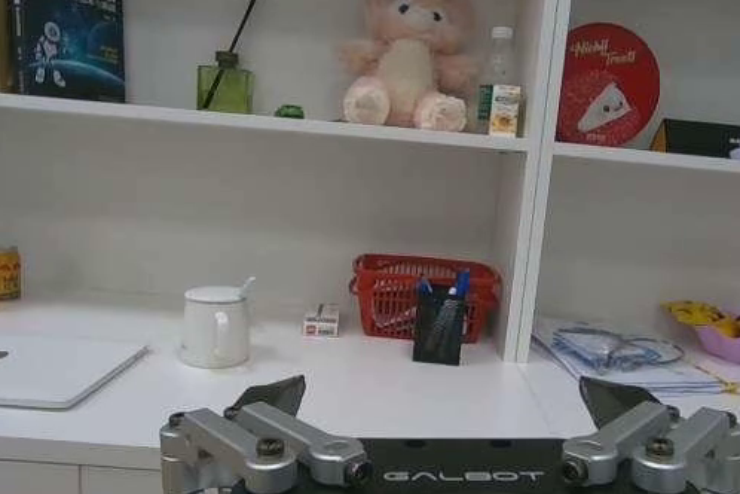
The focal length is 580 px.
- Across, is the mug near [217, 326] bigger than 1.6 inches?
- Yes.
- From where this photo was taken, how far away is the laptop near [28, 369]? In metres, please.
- 0.700 metres.
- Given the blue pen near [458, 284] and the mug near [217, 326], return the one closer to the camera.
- The mug.
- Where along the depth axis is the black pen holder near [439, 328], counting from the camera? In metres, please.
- 0.877 metres.
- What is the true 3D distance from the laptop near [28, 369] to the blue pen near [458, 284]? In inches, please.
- 22.8 inches.
